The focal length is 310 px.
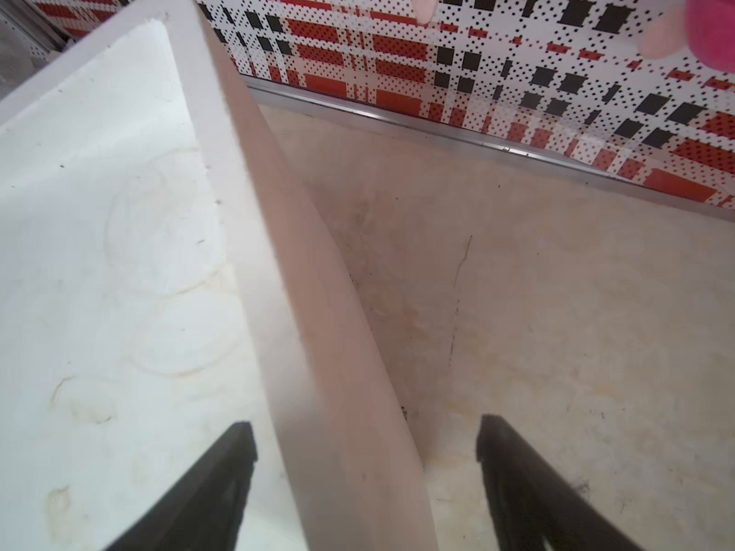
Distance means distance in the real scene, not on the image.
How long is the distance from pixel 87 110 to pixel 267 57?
0.380 metres

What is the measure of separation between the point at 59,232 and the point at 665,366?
1.656ft

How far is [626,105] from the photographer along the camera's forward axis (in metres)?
0.333

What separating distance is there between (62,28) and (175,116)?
0.687 m

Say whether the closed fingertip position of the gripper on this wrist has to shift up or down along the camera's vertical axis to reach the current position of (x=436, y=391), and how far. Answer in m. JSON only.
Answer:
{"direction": "down", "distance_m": 0.070}

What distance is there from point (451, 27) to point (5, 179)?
377 millimetres

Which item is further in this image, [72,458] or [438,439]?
[438,439]

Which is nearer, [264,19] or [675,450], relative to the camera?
[675,450]

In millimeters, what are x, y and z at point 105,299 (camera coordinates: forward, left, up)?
(137, 118, -10)

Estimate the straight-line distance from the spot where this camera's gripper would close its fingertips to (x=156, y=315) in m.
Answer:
0.103

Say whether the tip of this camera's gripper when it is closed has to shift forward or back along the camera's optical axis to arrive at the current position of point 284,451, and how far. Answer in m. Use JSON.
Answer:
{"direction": "back", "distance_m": 0.018}

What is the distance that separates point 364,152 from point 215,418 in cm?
39.2

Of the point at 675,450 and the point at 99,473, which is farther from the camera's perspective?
the point at 675,450

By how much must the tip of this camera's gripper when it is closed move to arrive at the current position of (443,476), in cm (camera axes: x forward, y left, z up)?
(22.7, -7.9, -14.4)

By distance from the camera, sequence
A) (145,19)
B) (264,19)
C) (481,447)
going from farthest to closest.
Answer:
(264,19), (145,19), (481,447)

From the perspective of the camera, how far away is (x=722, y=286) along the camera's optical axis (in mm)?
342

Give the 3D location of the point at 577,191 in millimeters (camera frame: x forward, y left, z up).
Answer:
(391, -263, 98)

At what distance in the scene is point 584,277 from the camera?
0.360m

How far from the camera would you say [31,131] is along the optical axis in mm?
138

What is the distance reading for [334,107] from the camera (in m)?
0.471

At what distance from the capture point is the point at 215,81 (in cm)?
10.9

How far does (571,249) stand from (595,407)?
164 millimetres

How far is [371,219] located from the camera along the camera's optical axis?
41.1cm

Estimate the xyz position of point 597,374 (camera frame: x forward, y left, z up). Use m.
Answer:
(0.331, -0.242, -0.098)

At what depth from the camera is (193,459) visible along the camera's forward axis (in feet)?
0.394

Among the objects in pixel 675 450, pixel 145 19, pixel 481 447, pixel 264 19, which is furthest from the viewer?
pixel 264 19

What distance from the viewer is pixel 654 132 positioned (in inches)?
13.69
